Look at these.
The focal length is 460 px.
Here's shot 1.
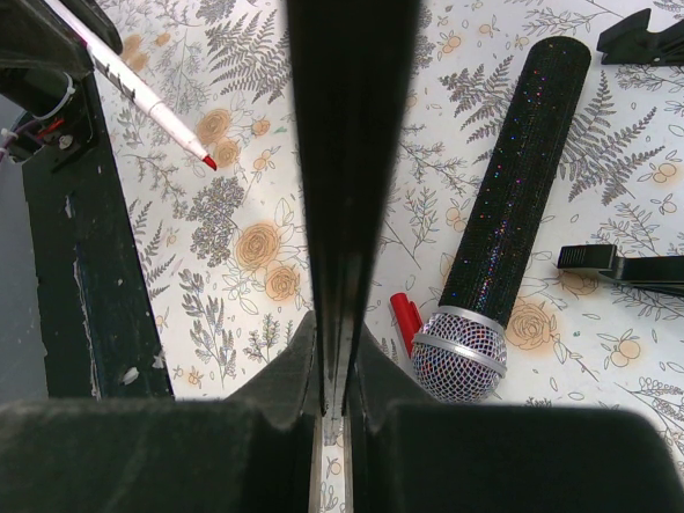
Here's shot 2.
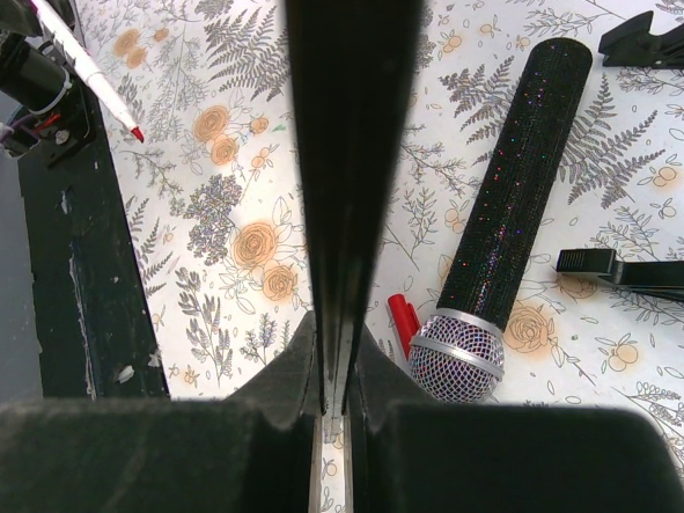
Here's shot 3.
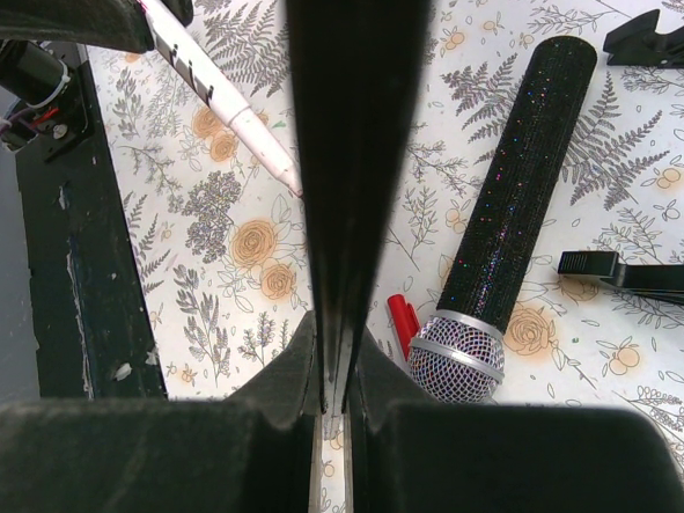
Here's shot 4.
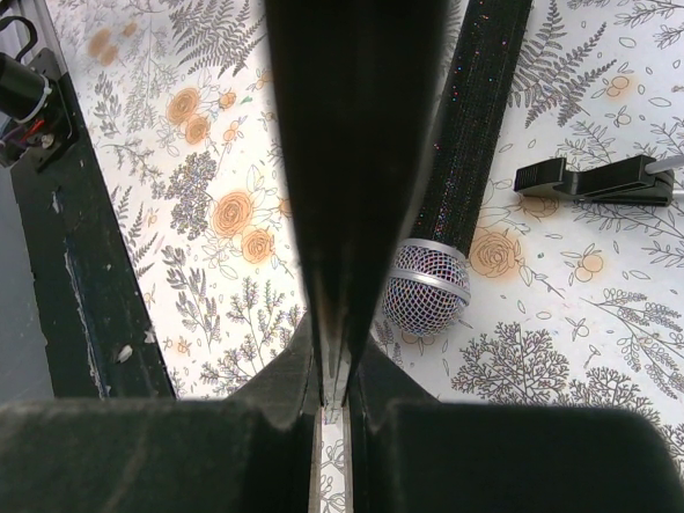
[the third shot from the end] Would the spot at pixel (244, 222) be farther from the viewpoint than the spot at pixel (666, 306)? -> yes
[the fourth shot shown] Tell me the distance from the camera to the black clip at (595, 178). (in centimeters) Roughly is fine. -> 23 cm
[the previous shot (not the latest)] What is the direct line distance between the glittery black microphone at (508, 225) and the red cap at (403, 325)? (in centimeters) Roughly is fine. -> 9 cm
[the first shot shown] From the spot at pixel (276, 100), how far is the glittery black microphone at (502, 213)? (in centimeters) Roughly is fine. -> 25 cm
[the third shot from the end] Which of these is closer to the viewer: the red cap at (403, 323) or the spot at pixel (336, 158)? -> the spot at pixel (336, 158)
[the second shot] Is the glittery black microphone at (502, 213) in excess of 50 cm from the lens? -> no
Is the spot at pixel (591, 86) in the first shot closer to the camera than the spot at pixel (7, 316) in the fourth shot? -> yes
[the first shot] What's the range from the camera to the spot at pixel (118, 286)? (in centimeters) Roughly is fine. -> 41 cm
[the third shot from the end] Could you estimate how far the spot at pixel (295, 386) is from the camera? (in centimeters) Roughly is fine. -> 9 cm
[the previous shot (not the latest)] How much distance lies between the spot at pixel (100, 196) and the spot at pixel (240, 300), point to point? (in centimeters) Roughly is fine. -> 22 cm
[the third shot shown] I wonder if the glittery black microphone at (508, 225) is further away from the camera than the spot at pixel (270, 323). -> no
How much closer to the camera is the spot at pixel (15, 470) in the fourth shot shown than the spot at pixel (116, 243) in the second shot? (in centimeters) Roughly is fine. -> 39 cm
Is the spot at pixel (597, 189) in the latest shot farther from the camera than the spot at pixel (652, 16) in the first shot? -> no
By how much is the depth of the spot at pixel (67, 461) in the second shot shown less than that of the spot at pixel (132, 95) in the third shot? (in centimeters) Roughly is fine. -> 45 cm
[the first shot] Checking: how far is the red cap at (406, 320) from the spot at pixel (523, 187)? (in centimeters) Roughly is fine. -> 10 cm
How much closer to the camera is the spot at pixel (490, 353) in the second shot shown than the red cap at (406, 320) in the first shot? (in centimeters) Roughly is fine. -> 5 cm
